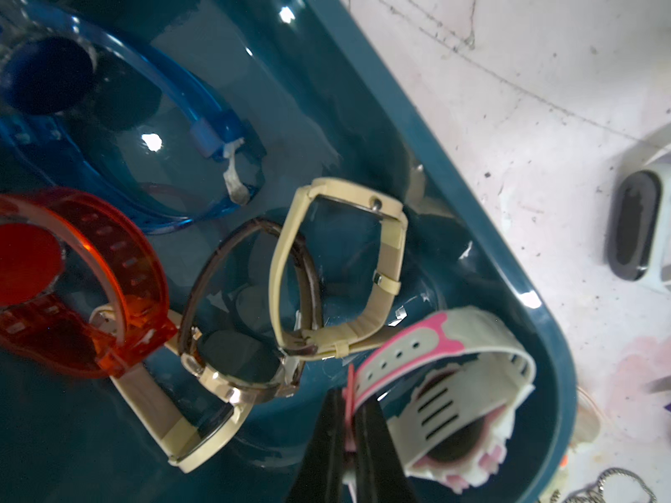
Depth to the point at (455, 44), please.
11.3 cm
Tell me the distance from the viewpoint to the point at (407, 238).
12.5 cm
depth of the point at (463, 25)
11.2 cm
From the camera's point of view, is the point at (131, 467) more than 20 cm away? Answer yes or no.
no
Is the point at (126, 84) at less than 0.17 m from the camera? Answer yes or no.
yes
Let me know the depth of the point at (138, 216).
12.4 cm
